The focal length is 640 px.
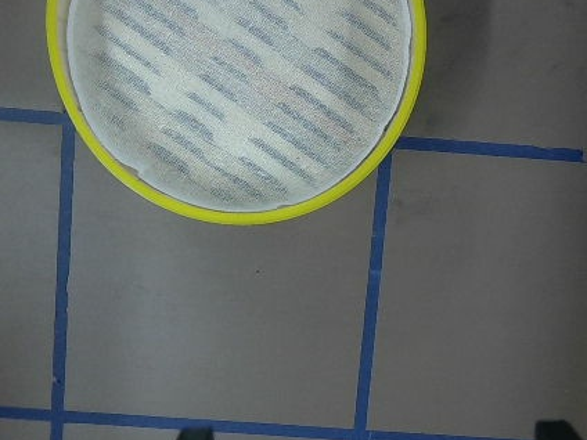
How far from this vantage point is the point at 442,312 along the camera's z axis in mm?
506

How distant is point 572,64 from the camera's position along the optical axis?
0.477 metres

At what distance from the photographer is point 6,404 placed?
52.9 cm

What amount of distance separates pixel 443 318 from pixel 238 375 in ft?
0.559

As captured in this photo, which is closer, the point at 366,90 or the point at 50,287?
the point at 366,90

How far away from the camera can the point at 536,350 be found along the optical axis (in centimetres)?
50.7

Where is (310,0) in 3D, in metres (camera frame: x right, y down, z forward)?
(0.011, -0.136, 0.394)

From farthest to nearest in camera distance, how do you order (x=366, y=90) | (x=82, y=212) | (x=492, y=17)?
(x=82, y=212), (x=492, y=17), (x=366, y=90)

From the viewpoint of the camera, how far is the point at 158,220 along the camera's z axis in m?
0.505

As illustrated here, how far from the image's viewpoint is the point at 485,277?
0.501 meters

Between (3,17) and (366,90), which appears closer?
(366,90)

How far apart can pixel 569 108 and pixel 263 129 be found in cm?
24.5

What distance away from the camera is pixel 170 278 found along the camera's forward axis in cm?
51.1

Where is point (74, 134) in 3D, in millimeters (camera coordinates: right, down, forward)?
(-167, -65, 498)

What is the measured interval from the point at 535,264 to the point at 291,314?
0.197 metres

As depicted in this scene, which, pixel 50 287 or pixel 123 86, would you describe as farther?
pixel 50 287

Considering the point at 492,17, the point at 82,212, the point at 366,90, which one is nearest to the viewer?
the point at 366,90

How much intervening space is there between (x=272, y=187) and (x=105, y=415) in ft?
0.835

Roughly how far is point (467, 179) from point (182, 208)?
22.7 cm

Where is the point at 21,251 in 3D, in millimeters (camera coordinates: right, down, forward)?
(-212, 24, 512)

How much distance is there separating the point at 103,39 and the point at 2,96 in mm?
144

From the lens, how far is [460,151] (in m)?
0.489

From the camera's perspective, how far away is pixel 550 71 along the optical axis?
18.82 inches
